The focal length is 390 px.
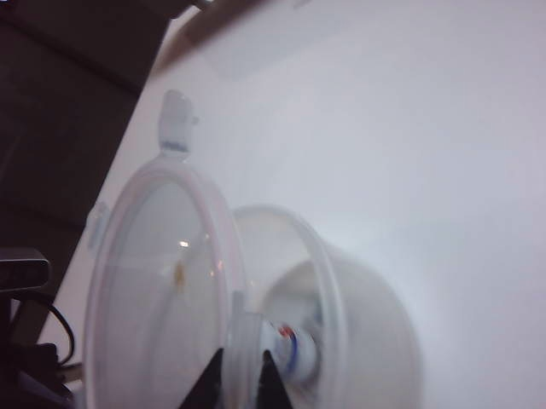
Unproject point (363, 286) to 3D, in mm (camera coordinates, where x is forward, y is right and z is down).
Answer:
(234, 52, 50)

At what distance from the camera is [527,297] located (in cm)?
16.8

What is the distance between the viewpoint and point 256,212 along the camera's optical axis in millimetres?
342

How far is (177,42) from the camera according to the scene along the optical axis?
79.7cm

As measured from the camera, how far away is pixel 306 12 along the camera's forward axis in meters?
0.417

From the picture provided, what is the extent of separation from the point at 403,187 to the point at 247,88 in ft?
0.927

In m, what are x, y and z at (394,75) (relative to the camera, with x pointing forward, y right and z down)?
(0.279, 0.084, -0.092)

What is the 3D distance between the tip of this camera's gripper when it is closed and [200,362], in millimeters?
115

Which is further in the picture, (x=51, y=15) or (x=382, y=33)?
(x=51, y=15)

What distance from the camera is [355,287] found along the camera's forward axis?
23.8 cm

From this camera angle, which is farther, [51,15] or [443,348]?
[51,15]

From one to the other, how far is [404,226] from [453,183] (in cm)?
3.6

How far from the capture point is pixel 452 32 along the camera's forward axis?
0.826ft

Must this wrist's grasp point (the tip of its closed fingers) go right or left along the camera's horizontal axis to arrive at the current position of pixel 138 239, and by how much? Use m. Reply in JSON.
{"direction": "left", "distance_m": 0.071}

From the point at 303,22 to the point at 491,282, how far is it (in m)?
0.335

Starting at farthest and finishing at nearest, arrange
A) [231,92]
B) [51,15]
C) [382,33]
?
1. [51,15]
2. [231,92]
3. [382,33]

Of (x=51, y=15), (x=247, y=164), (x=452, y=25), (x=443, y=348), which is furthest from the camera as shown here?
(x=51, y=15)

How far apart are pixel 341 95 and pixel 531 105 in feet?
0.488

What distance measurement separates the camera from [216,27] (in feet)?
2.104

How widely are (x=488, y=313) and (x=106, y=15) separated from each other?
204.3 centimetres

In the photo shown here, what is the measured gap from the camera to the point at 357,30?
33.3cm

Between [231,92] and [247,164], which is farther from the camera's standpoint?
[231,92]

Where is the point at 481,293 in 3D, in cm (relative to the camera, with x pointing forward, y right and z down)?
(18.3, 9.6, 4.2)

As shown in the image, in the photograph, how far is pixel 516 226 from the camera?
7.15 inches

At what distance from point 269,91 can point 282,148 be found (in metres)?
0.093

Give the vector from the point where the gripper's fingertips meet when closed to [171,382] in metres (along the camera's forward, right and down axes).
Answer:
(0.104, -0.045, 0.055)

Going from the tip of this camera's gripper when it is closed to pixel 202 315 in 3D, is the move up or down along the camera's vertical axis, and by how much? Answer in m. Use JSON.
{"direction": "down", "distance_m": 0.022}
